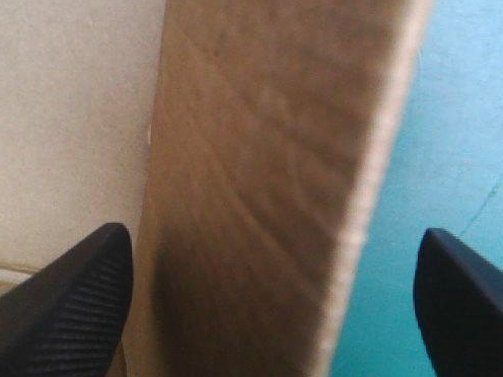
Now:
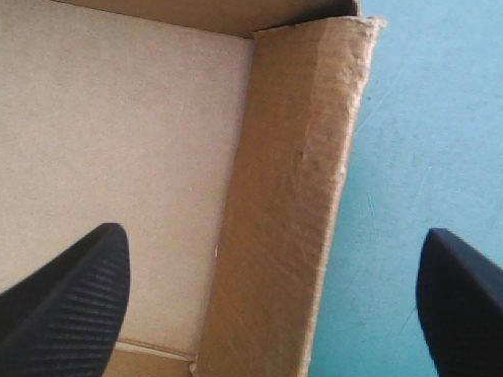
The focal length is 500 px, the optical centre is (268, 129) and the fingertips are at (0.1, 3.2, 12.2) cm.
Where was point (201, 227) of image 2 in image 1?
[119, 87]
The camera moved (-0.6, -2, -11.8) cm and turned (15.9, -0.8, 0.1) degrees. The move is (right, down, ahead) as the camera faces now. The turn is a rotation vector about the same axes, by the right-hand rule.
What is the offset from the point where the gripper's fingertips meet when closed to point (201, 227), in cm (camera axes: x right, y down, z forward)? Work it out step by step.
In image 1: (119, 87)
Lens distortion: small
Without the rotation = (119, 87) rotated by (-15.9, 0.8, -0.1) degrees = (124, 227)
Disparity in x = 124 - 201 = -77 px
Pixels from centre = 124 - 268 = -144 px
Depth = (focal length * move right - pixels from centre * move ahead) / disparity = (500 * (-0.6) - (-144) * (-11.8)) / (-77) = (-300 - 1699.2) / (-77) = -1999.2 / (-77) = 26.0 cm
Right of the camera = (x - centre x) * depth / focal length = (201 - 268) * 26.0 / 500 = -3.5 cm
Down from the camera = (y - centre y) * depth / focal length = (227 - 129) * 26.0 / 500 = 5.1 cm
Offset = (right, down, depth) - fingertips = (-3.5, 5.1, 26.0) - (0.1, 3.2, 12.2) = (-3.6, 1.9, 13.8) cm
Between the fingers? no
